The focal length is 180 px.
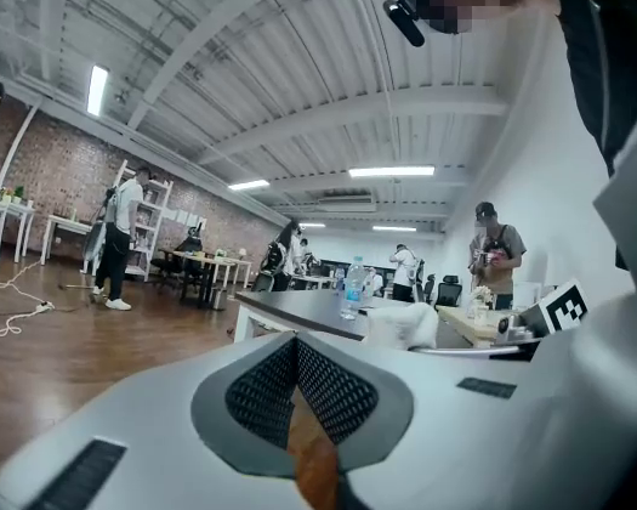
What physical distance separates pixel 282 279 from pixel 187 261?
68.50 inches

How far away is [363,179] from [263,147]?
6.775ft

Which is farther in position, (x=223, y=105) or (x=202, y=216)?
(x=202, y=216)

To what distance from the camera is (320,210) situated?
16.466 ft

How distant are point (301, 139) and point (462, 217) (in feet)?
12.697

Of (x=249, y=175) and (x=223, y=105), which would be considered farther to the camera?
(x=249, y=175)

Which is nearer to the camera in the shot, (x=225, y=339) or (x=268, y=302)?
(x=268, y=302)

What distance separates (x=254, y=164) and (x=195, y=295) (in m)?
3.040

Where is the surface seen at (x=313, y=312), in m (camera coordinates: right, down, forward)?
(-0.015, 0.205, 0.639)

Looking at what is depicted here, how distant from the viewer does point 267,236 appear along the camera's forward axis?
6219 mm

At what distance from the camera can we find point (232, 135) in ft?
8.699

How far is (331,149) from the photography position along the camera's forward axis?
2.935m

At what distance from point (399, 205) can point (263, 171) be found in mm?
3674

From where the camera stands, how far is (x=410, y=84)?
146.2 centimetres

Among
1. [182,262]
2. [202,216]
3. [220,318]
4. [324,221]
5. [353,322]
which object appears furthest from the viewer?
[324,221]

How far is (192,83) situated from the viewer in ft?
4.820

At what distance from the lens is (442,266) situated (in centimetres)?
488.3

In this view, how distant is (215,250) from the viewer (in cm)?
439.6

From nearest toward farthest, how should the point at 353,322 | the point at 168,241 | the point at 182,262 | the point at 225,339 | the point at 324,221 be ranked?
the point at 353,322 → the point at 225,339 → the point at 182,262 → the point at 168,241 → the point at 324,221

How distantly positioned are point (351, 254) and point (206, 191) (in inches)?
168.87

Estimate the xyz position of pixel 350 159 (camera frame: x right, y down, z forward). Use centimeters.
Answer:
(62.1, -177.6, 316.0)

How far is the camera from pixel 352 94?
1.738 metres

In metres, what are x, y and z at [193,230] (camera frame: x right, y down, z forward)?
(-2.132, -0.402, 2.686)
